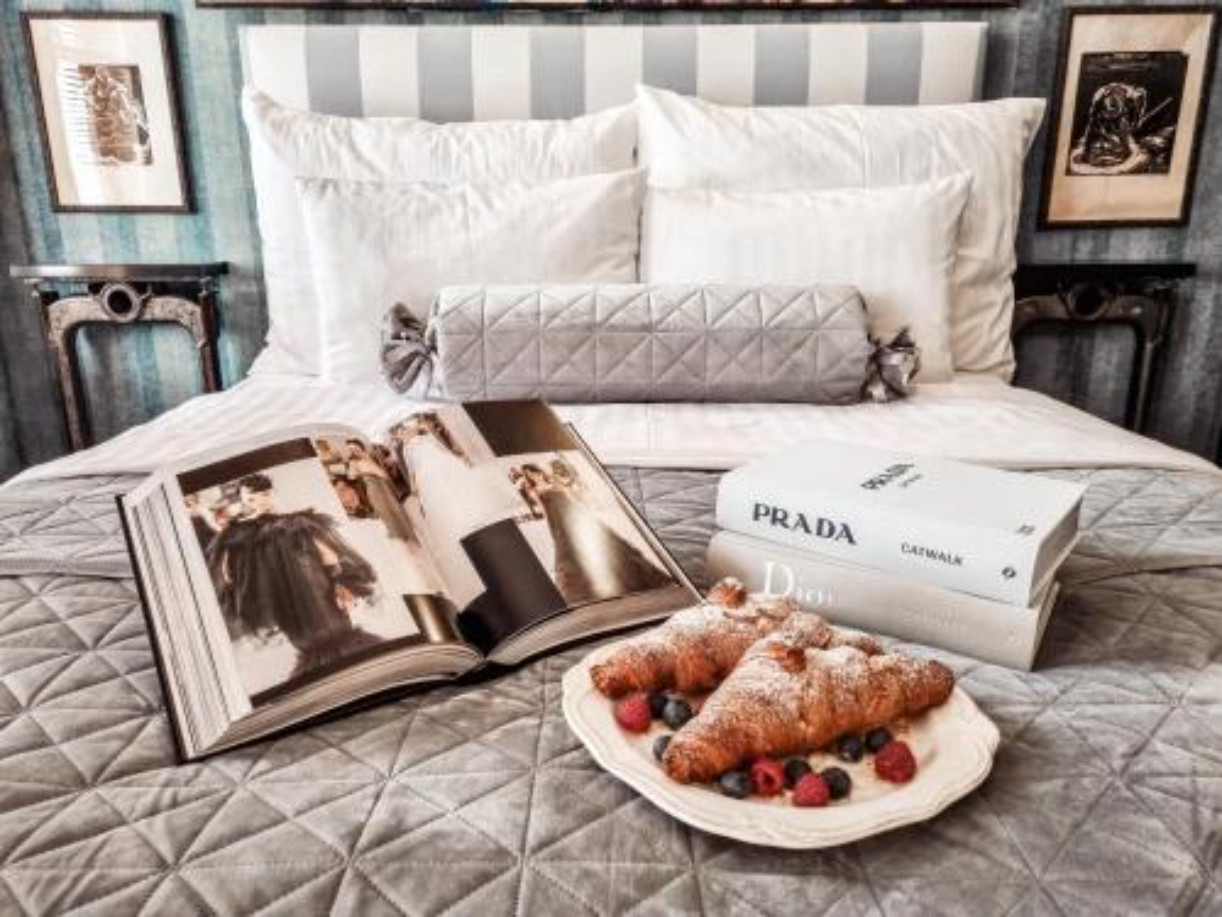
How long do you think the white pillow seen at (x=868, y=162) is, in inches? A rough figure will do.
26 inches
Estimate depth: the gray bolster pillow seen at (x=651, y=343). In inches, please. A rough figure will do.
69 inches
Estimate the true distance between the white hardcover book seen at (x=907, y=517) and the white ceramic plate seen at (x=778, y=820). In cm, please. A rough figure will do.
31 centimeters
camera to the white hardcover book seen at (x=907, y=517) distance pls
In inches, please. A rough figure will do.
40 inches
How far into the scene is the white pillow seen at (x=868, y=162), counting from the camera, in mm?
2078 millimeters
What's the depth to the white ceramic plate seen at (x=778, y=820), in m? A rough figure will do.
0.79 meters
